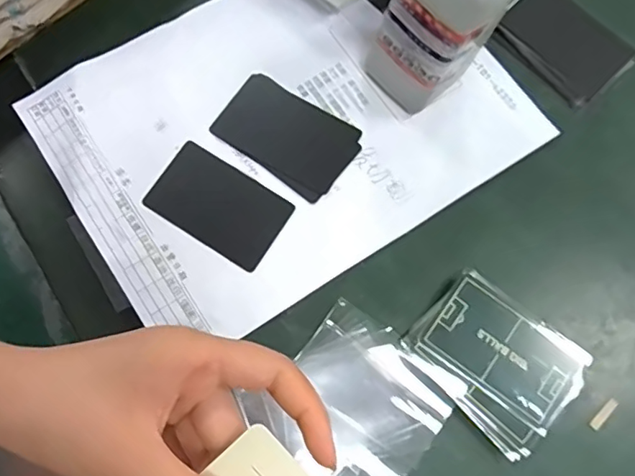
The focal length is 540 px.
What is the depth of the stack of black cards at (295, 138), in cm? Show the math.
Endpoints: (235, 95), (343, 171)
Actual size ≈ 8.9 cm
Apparent size = √((343 − 235)² + (171 − 95)²) = 132 px
Distance from the camera = focal length × actual size ÷ apparent size = 540 × 8.9 ÷ 132 = 36.4 cm
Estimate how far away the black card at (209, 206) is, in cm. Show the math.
Endpoints: (164, 170), (274, 241)
Actual size ≈ 8.4 cm
Apparent size = √((274 − 164)² + (241 − 170)²) = 131 px
Distance from the camera = focal length × actual size ÷ apparent size = 540 × 8.4 ÷ 131 = 34.6 cm
